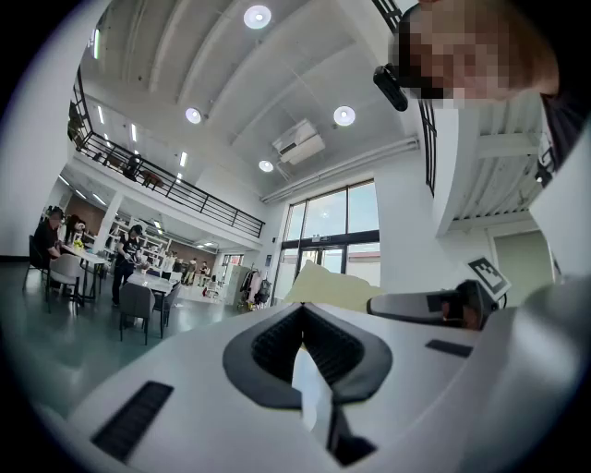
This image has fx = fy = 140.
Looking through the camera, the spot at [230, 175] is about 4.93 m away.
Of the spot at [198, 264] and the spot at [190, 214], the more remote from the camera is the spot at [198, 264].
From the camera, the spot at [251, 298] is more distant than the spot at [377, 171] by 0.63 m.
Relative to the camera, the spot at [192, 291] sits at a depth of 4.87 m.
The spot at [222, 212] sits 4.68 m from the camera.
The Euclidean distance from the spot at [251, 298] to the spot at [192, 291] measures 3.13 m.
